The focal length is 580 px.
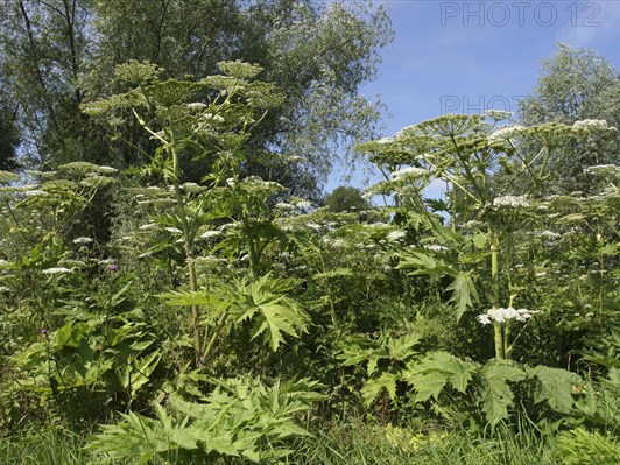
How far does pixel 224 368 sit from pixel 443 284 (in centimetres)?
185

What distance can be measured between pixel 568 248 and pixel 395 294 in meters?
2.47

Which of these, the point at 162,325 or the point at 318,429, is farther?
the point at 162,325

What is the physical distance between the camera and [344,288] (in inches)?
192

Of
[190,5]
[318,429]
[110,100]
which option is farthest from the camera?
[190,5]

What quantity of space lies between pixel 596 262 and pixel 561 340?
2.18 meters

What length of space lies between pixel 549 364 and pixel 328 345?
1.66 m

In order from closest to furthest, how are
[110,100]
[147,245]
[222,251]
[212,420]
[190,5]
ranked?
[212,420], [110,100], [222,251], [147,245], [190,5]

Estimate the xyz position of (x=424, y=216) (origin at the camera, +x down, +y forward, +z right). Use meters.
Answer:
(-0.12, 4.17, 0.83)

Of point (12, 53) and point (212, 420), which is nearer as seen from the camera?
point (212, 420)

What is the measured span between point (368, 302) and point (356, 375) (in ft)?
2.28

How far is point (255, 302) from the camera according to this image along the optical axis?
369 cm

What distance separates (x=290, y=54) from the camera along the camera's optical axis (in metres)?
16.7

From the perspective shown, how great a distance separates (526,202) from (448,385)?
51.1 inches

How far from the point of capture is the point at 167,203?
490cm

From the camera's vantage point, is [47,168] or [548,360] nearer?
[548,360]

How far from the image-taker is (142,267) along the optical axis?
18.5ft

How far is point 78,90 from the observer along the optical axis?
1629 cm

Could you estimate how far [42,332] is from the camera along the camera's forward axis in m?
4.43

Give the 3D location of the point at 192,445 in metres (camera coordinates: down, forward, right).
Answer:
(0.91, 2.49, -0.50)

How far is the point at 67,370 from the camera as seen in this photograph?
377cm

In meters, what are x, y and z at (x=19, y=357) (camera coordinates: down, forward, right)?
(0.85, 3.99, -1.97)

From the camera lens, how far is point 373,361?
387cm
